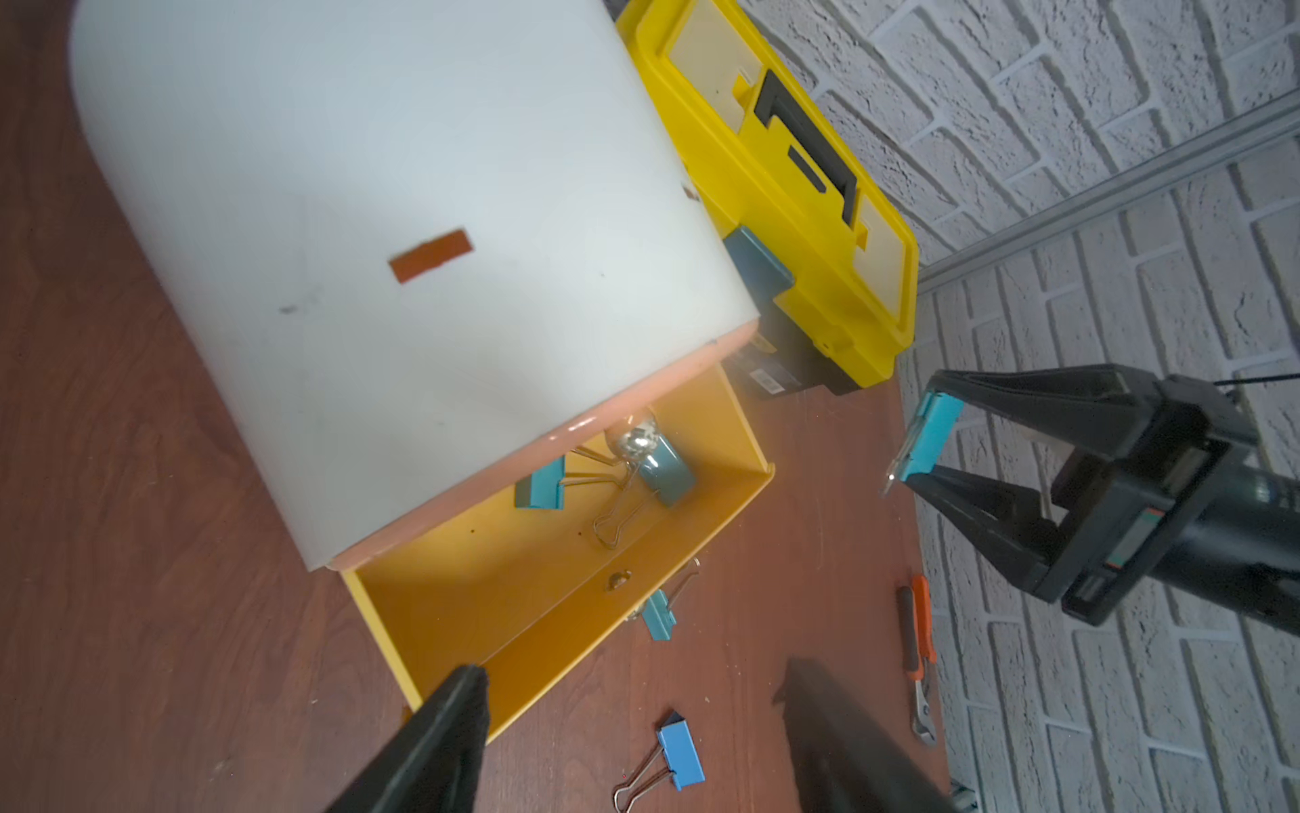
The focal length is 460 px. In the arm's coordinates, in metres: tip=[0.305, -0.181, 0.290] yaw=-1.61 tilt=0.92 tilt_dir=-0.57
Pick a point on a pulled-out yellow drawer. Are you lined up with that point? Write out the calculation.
Pulled-out yellow drawer: pixel (494, 594)
Spot straight below the gripper: (449, 607)
Error right in the image ≈ 0.023 m
Error up in the image ≈ 0.005 m
Image right, in the arm's axes = (cos(yaw), sin(yaw)) = (cos(-1.61), sin(-1.61)) = (-0.039, -0.999)
Image up, in the arm's axes = (-sin(yaw), cos(yaw)) = (0.999, -0.039)
Move = error right × image right + error up × image up = 0.023 × (-0.039, -0.999) + 0.005 × (0.999, -0.039) = (0.004, -0.023) m
Target = tip + move = (0.305, -0.181) + (0.004, -0.023) = (0.309, -0.204) m
Distance to move = √(0.004² + (-0.023)²) = 0.023 m
Lined up (within 0.02 m)? 0.023 ≥ 0.02, so no
